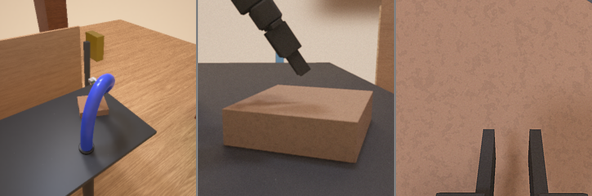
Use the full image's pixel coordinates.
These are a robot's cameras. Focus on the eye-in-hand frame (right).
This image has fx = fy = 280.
[request] Give the 3D distance separating the box at pixel (501, 81) and the surface at (404, 84).
[reply] Around 0.06 metres
[request] Report the depth value at the surface at (569, 138).
[reply] Around 0.17 metres
[request] Tell me how far into the scene the box at pixel (501, 81) sits, measured from the camera.
[reply] Around 0.17 metres
[request] Could you estimate how far the surface at (459, 43) is from the camera?
[reply] Around 0.17 metres
[request] If you measured straight from the surface at (459, 43) to the surface at (567, 55) with a ruler, what would you get?
[reply] Around 0.06 metres
[request] Estimate the camera's range to the surface at (404, 84).
[reply] Around 0.17 metres
[request] Let me know the depth of the surface at (438, 190).
[reply] Around 0.17 metres
